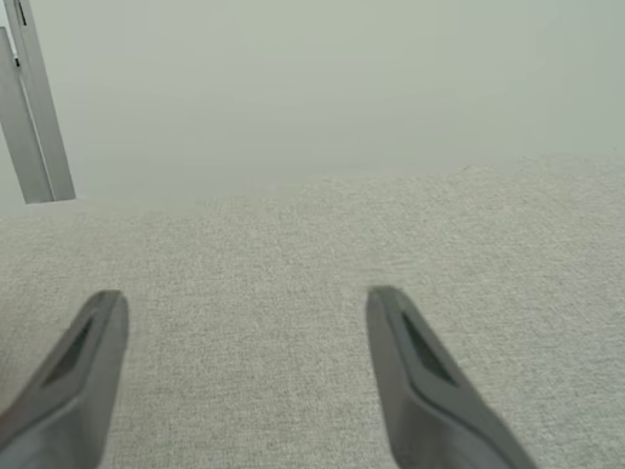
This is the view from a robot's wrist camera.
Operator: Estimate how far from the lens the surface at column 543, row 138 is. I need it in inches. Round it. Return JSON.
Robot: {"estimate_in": 33}
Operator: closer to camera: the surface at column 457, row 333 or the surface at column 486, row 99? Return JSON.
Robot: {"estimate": "surface at column 457, row 333"}
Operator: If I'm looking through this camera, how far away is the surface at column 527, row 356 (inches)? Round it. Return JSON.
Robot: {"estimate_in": 12}
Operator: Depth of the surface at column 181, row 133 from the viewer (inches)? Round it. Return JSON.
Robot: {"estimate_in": 30}
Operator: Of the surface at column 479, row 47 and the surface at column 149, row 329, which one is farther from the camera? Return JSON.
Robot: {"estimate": "surface at column 479, row 47"}
